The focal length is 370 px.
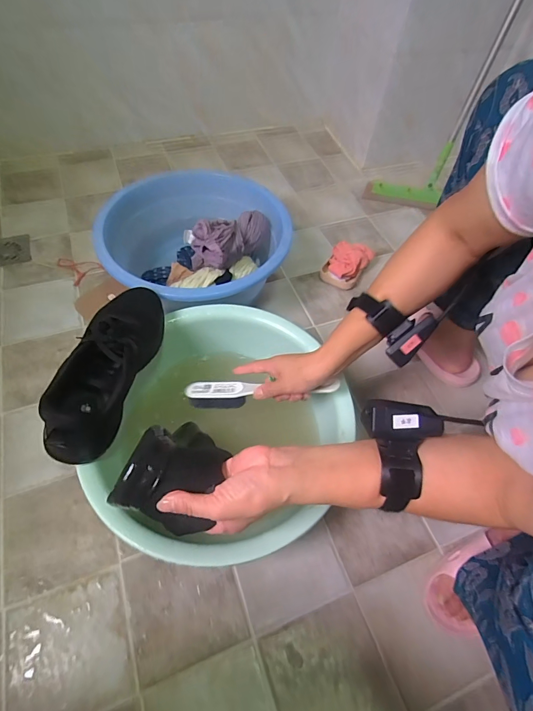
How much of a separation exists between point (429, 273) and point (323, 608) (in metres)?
0.47

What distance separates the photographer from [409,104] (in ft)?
3.48

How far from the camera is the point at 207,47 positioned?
3.386 feet

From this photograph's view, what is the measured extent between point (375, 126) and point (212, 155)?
0.49 m

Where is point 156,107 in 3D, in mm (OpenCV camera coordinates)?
(-329, -746, 1120)

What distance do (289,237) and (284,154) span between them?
63.0 centimetres

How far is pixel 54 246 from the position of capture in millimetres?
896

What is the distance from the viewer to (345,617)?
0.52 meters

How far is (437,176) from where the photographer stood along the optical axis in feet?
3.28

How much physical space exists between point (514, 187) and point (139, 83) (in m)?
1.12

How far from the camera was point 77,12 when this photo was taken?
0.86 meters

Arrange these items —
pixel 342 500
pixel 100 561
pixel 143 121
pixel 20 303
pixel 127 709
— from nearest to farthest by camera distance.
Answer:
pixel 342 500 < pixel 127 709 < pixel 100 561 < pixel 20 303 < pixel 143 121

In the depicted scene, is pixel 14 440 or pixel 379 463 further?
pixel 14 440

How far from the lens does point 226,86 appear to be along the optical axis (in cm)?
114.2

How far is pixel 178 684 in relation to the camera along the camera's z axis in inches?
18.63

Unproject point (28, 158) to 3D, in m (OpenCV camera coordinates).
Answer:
(-0.695, -0.577, 1.091)

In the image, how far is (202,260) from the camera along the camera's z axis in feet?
2.31

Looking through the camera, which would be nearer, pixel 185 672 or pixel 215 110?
pixel 185 672

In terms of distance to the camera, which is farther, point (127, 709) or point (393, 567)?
point (393, 567)

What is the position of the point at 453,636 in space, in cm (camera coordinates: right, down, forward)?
(25.4, 38.3, 50.9)

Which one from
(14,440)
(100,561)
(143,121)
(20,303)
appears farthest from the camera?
(143,121)

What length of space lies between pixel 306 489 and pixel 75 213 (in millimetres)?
960

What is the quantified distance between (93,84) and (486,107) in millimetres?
1023
